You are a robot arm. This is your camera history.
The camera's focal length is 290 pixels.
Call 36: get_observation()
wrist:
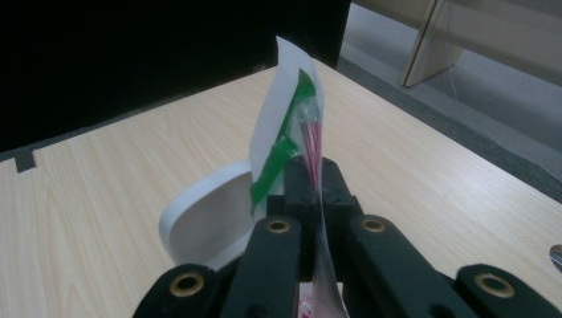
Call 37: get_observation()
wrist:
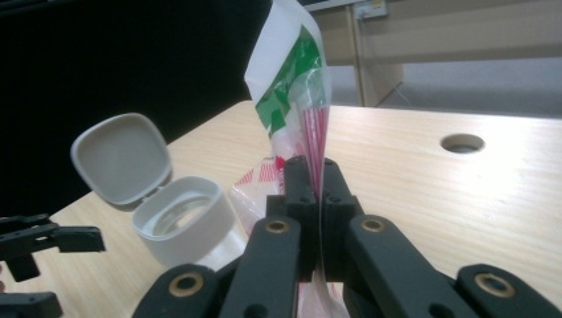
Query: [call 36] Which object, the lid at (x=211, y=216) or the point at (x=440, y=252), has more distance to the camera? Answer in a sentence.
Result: The farther one is the point at (x=440, y=252).
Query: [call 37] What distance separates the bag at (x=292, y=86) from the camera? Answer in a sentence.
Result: That's 117 millimetres.
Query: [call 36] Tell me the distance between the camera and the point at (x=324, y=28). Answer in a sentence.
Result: The depth is 1290 millimetres.
